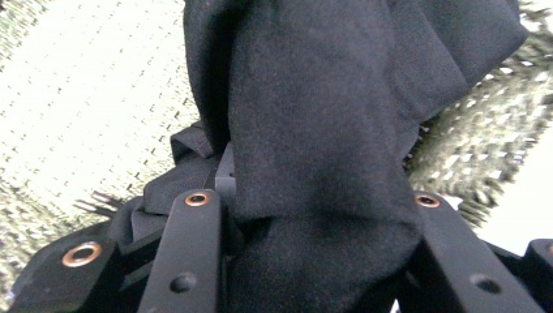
[request] In this picture, how far from the camera is the bunched black cloth garment at pixel [313, 131]?
[reply] 2.6in
[request] Find the distance between pixel [42, 286] and the camera.
[reply] 2.0in
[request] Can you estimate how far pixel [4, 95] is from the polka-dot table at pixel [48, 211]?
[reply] no polka-dot table in this image
